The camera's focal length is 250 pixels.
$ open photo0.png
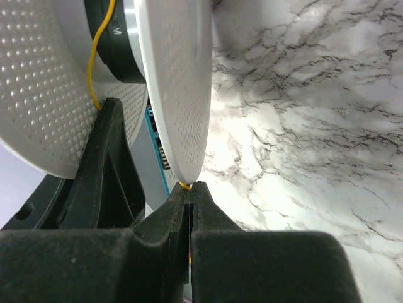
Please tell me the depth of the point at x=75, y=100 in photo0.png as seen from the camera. Roughly 13.1 cm.
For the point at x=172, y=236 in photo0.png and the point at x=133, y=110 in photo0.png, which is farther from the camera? Looks like the point at x=133, y=110 in photo0.png.
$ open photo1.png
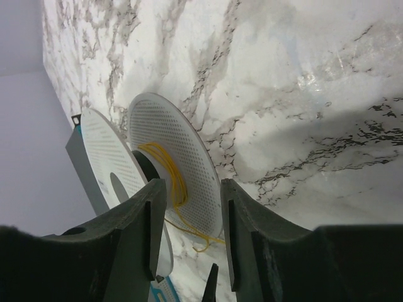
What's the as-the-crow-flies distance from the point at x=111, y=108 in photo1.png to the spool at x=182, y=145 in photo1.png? It's about 19.6 cm.
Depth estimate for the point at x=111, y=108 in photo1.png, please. The camera is 39.5 cm from the point at x=111, y=108 in photo1.png.
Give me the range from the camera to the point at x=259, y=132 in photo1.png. 17.1 cm or so.
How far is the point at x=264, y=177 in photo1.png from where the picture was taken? Roughly 18.5 cm from the viewpoint.
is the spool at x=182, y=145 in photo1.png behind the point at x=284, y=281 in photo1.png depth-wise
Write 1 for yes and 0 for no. 1
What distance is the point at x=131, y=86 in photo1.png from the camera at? Its depth is about 30.6 cm.
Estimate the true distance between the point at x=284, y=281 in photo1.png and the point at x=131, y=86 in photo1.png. Looks like 29.8 cm.
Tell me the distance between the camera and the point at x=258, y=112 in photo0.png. 23.0 cm, roughly.
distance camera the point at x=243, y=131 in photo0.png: About 26.0 cm.
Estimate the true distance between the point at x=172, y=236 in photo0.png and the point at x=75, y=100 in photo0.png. Around 10.2 cm, point to point.
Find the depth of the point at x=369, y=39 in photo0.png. It's about 13.5 cm away.
